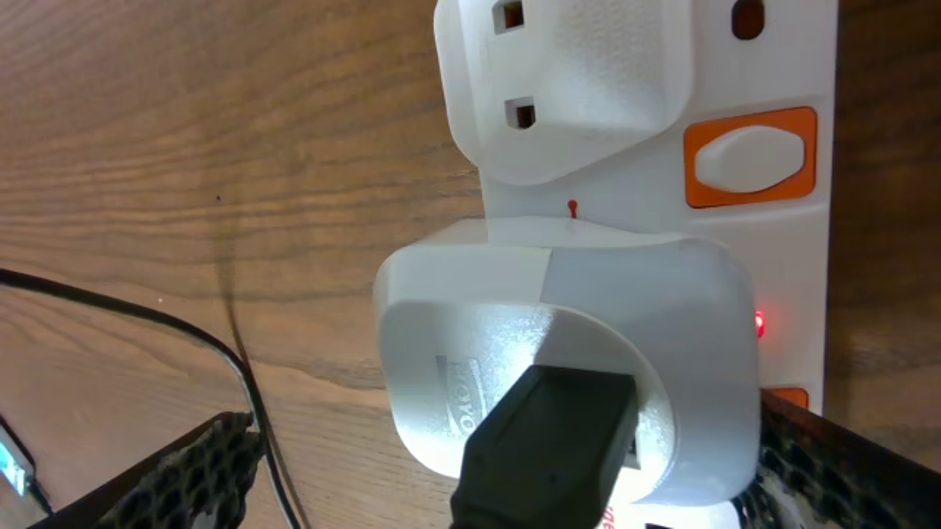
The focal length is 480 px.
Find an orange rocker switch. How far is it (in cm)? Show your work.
Pixel: (750, 155)
Edge pixels: (747, 117), (755, 202)
Apparent size = √((755 - 747)² + (202 - 117)²) = 85 px
True size ≈ 1.5 cm
Depth = focal length · true size / apparent size = 480 · 1.5 / 85 = 8.5 cm
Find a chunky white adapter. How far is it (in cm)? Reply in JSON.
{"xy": [559, 338], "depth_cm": 7.2}
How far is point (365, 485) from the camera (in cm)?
20.2
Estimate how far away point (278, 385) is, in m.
0.209
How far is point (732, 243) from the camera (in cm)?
8.8
